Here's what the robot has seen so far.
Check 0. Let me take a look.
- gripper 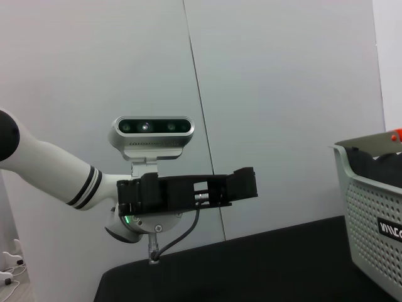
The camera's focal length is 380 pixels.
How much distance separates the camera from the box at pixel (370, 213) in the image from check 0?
527 millimeters
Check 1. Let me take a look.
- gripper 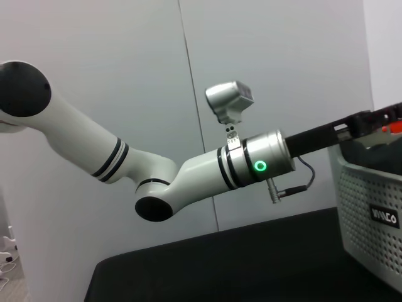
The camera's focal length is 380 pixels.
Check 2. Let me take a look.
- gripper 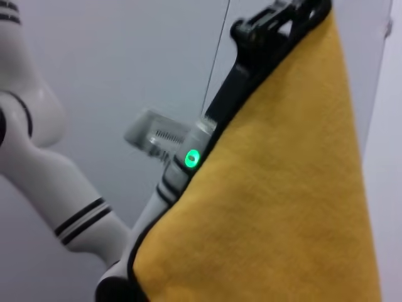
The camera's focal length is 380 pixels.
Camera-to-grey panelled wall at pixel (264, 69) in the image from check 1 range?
810 millimeters
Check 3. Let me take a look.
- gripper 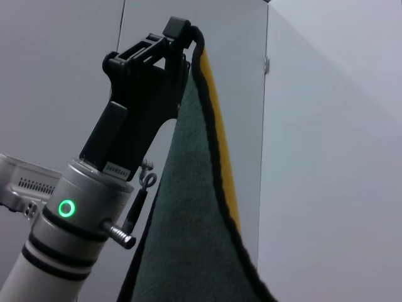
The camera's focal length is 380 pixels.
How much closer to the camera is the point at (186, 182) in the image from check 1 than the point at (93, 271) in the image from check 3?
230 millimeters
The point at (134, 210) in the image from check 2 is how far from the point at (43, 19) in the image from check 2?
397 millimeters
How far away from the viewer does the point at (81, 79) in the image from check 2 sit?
732 millimeters
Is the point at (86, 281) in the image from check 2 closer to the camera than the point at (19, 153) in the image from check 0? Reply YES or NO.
NO
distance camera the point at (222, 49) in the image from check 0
779 millimeters
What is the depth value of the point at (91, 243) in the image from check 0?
785 millimeters
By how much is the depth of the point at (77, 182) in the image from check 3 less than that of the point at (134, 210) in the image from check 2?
402 millimeters
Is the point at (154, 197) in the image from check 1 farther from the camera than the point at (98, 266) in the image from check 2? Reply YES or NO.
NO
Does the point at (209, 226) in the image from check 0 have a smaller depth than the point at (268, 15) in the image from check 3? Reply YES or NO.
YES
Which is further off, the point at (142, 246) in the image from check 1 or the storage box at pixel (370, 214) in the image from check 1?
the point at (142, 246) in the image from check 1
